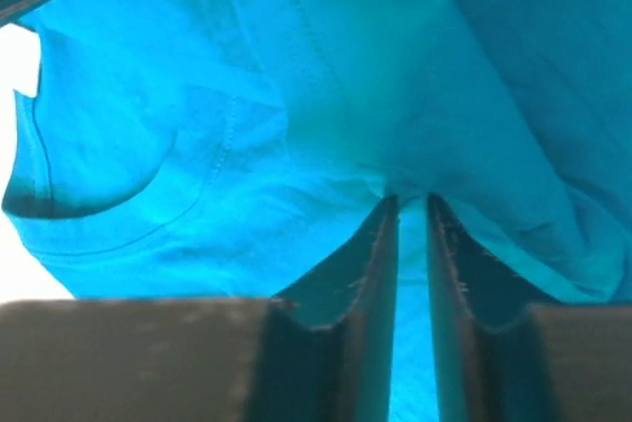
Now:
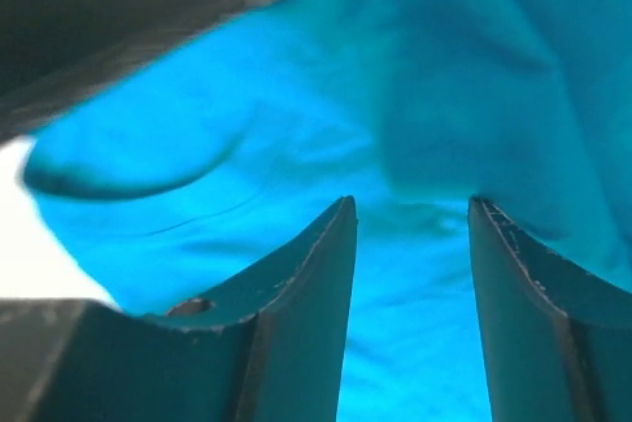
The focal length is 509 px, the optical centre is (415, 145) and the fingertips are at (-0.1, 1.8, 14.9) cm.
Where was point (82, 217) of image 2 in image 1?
[61, 237]
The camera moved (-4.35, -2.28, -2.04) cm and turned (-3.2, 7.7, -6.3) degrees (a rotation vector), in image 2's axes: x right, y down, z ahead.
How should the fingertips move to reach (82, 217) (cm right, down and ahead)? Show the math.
In image 1: (61, 237)
Lens distortion: small
With the camera's turn undone = (61, 237) rotated by (3.2, -7.7, 6.3) degrees = (-56, 169)
Disparity in x = -56 - 82 = -138 px
Pixels from centre = -56 - 415 = -471 px
Depth = (focal length * move right - pixels from centre * move ahead) / disparity = (509 * (-4.35) - (-471) * (-2.04)) / (-138) = (-2214.15 - 960.84) / (-138) = -3174.99 / (-138) = 23.0 cm
Right of the camera: about -15.2 cm
Down from the camera: about 3.3 cm
Offset = (right, down, depth) - fingertips = (-15.2, 3.3, 23.0) - (-0.1, 1.8, 14.9) = (-15.1, 1.5, 8.1) cm
If I closed now, would that point be between the fingertips? no
